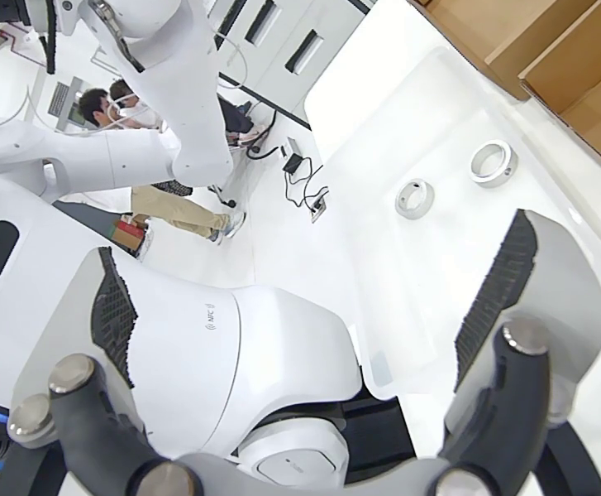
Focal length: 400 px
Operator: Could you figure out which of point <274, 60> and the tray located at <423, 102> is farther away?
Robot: point <274, 60>
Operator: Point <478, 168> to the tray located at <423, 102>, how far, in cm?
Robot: 10
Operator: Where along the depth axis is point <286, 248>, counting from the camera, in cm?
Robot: 211
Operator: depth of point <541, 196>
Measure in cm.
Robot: 35
